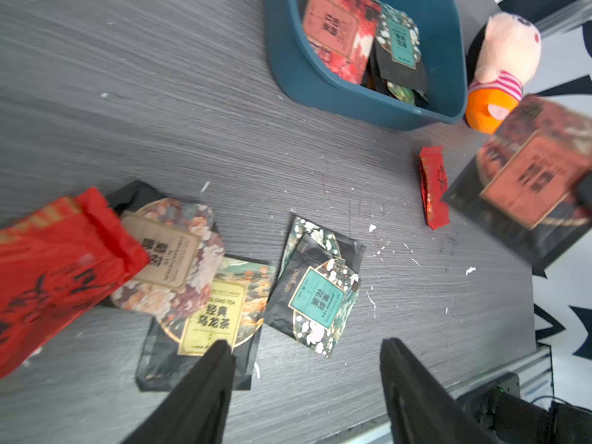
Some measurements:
> distance camera the orange-red label at <532, 181>
~6.3 inches.
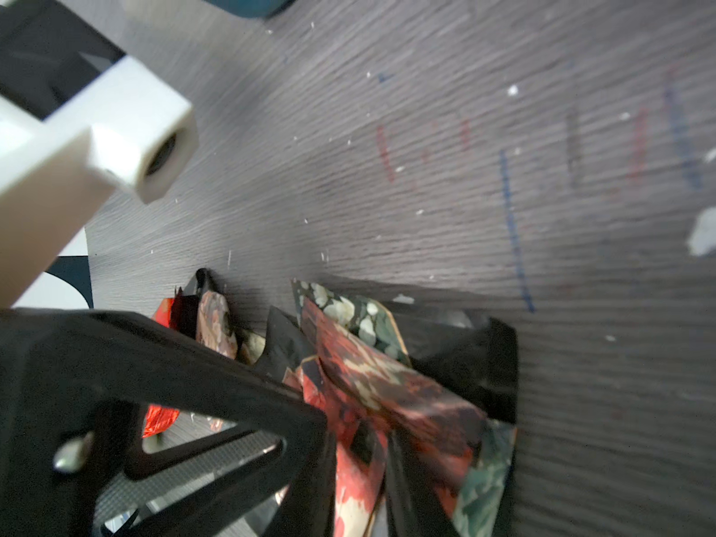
> distance camera the crumpled red-patterned tea bag at <371, 372>
~3.6 inches.
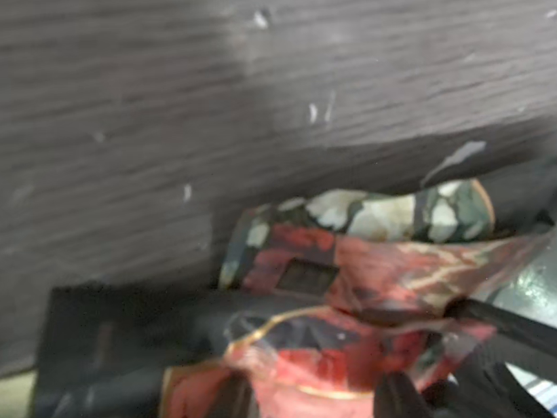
> distance camera the point at <430, 39>
~2.5 inches.
